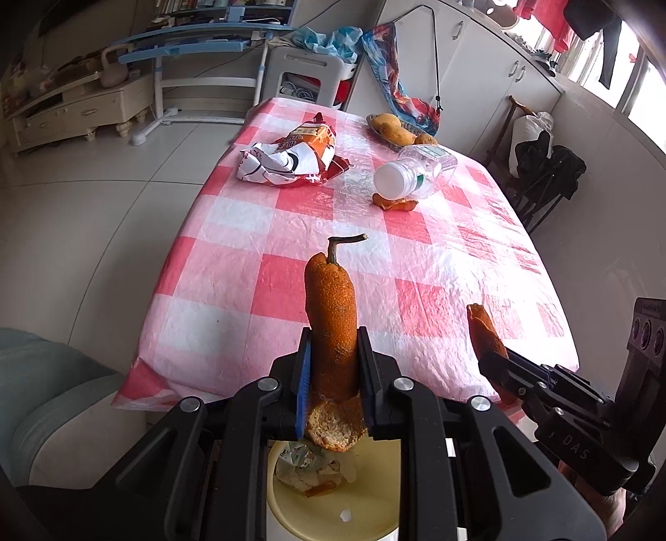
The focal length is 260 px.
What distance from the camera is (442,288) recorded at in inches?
8.94

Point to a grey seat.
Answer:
(46, 387)

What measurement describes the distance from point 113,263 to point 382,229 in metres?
0.754

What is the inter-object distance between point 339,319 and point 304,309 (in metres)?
0.070

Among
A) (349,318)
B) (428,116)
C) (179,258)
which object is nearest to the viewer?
(349,318)

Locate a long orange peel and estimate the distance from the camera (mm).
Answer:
[331,300], 115 mm

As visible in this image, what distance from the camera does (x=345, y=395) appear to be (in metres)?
0.097

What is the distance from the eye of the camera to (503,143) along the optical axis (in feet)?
3.675

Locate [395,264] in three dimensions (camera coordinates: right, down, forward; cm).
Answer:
(5.8, -0.6, 22.8)

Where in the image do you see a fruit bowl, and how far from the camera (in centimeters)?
[396,127], 36.7 centimeters

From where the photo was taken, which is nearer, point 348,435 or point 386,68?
point 348,435

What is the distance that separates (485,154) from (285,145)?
1.508m

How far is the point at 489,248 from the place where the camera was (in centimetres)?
29.5

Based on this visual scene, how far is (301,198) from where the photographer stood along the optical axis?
0.246m

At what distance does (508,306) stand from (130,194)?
110.8 cm

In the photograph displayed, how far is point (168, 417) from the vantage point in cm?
5.7

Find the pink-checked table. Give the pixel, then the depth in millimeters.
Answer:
[416, 271], 231 millimeters

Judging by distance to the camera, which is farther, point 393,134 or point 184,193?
point 184,193

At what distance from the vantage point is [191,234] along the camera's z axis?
0.601 ft

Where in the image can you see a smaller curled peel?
(483, 329)

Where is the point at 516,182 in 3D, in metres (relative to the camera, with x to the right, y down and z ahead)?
(0.936, -0.442, 0.995)

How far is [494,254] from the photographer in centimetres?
29.1

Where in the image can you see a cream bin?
(366,500)
